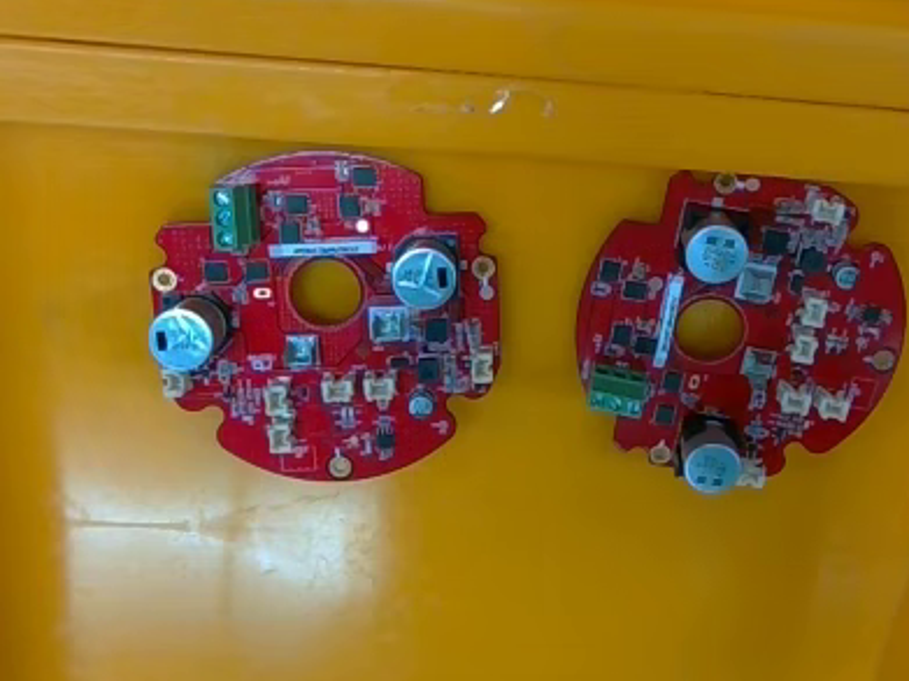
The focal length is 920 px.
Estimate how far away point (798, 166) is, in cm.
18.1
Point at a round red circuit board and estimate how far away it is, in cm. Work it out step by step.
Location: (819, 331)
Opposite edges: (614, 435), (854, 223)
Apparent size = sqrt((854 - 614)^2 + (435 - 223)^2) = 320 px
Real size: about 9.0 cm
Distance = focal length * real size / apparent size = 920 * 9.0 / 320 = 25.9 cm
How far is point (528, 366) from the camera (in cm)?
26.5
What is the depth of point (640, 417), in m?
0.267
